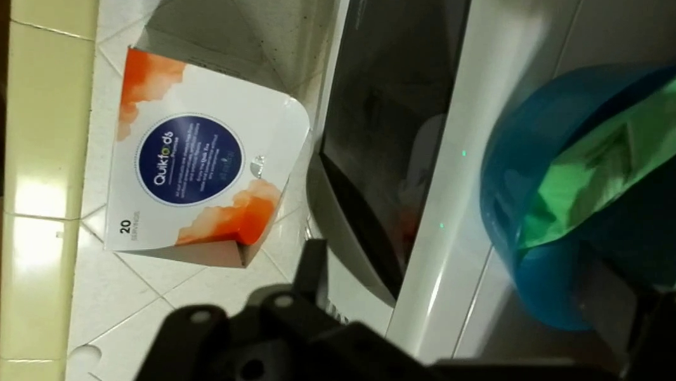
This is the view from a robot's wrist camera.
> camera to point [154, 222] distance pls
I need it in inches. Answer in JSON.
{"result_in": 12.5}
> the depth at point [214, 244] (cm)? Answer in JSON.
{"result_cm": 35.2}
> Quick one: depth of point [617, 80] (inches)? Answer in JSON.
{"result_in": 6.3}
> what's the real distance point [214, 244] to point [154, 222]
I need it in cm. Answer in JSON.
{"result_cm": 4.9}
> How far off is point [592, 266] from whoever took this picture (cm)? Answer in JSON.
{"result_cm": 14.4}
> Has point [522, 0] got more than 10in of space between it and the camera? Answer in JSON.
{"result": false}
